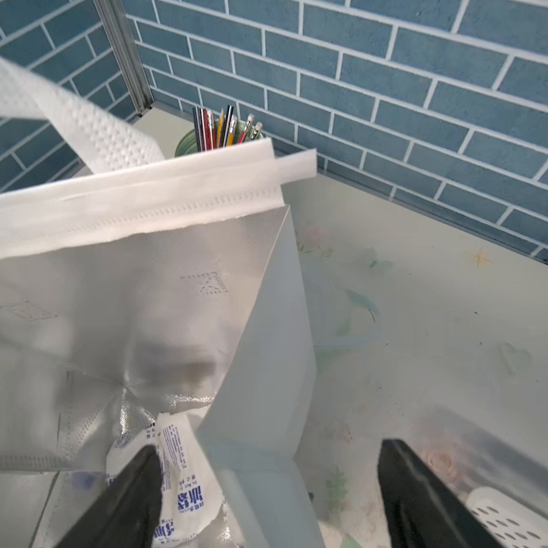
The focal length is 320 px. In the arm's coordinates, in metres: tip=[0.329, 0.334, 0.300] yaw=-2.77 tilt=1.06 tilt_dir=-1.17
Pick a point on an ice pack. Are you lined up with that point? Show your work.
Ice pack: at (182, 490)
Where the gripper would land if lowered vertically: (276, 490)
Offset right in the picture ~ -0.088 m
Offset up in the picture ~ -0.002 m
Picture right, in the arm's axes = (cos(yaw), sin(yaw)) = (cos(-2.77), sin(-2.77)) = (-0.932, -0.363)
Picture up, in the arm's axes = (-sin(yaw), cos(yaw)) = (0.363, -0.932)
Move = offset right * picture right + offset up * picture up = -0.088 * (-0.932, -0.363) + (-0.002) * (0.363, -0.932) = (0.081, 0.034) m
New position = tip + move = (0.329, 0.334) + (0.081, 0.034) = (0.410, 0.368) m
Length of the move = sqrt(0.081**2 + 0.034**2) = 0.088 m
Lined up (within 0.02 m)? 0.088 >= 0.02, so no
